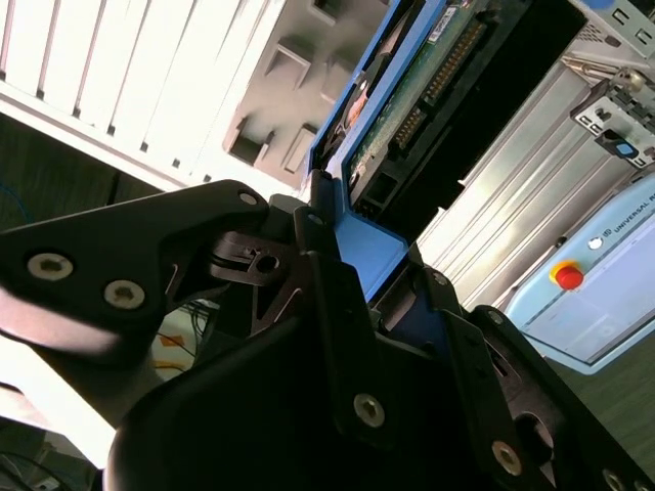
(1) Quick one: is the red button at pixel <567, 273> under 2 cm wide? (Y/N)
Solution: N
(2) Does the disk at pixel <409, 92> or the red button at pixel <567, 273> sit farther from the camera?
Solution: the red button
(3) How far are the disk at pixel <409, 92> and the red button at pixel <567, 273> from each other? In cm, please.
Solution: 45.3 cm
